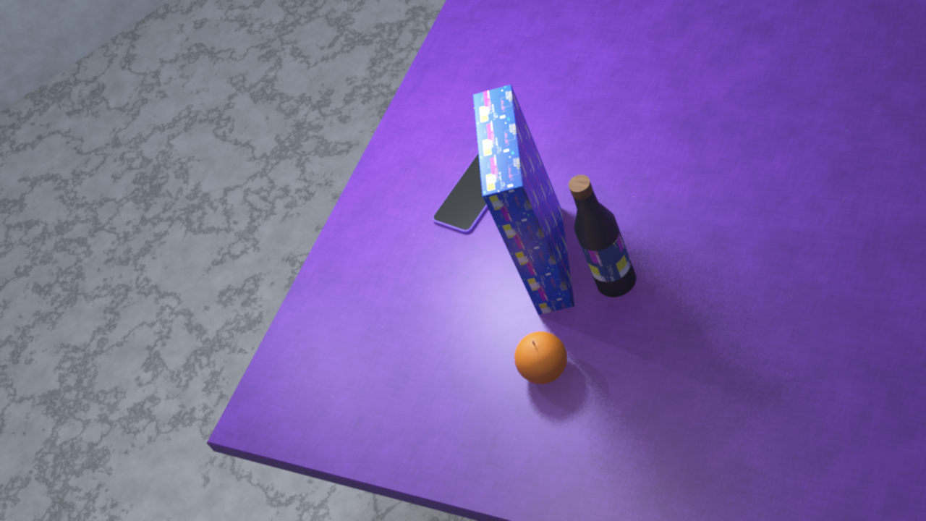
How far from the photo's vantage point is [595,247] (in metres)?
2.019

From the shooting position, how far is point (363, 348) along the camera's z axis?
7.217ft

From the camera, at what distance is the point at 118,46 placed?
4.375 m

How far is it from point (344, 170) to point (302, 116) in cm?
27.1

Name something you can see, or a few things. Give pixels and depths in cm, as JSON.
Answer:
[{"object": "bottle", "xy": [601, 241], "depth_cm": 200.9}]

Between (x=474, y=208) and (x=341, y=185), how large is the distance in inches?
58.47

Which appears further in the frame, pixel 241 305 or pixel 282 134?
pixel 282 134

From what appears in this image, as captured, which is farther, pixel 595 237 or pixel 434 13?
pixel 434 13

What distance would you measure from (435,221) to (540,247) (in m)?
0.327

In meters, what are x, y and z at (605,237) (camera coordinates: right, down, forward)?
(0.199, -0.032, 2.007)

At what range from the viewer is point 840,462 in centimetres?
185.0

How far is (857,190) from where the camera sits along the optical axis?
82.44 inches

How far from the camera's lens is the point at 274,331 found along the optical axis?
89.54 inches

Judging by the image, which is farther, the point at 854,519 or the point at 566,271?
the point at 566,271

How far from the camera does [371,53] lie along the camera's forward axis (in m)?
4.002

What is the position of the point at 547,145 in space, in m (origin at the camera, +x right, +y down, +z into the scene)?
(0.137, -0.186, 2.333)

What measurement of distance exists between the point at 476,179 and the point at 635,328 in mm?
410

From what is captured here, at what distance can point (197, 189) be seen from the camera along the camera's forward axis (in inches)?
153.11
